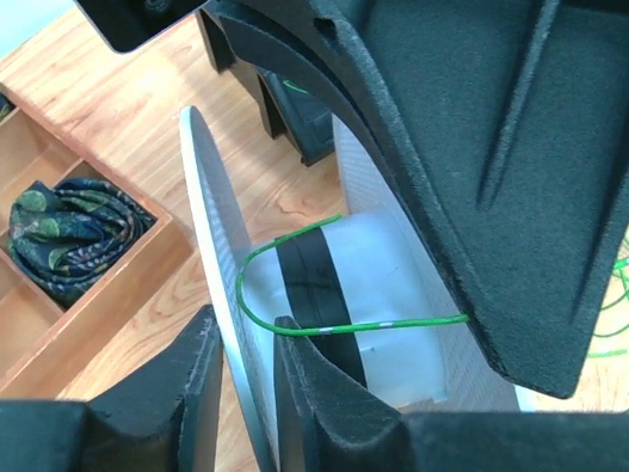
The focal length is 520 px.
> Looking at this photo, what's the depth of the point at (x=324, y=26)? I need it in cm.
10.7 cm
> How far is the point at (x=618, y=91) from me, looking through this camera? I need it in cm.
10.5 cm
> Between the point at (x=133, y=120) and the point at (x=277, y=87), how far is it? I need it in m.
0.160 m
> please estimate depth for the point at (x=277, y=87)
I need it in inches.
12.8 in
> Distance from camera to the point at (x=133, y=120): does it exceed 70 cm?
no
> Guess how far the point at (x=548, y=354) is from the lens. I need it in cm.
9.6 cm
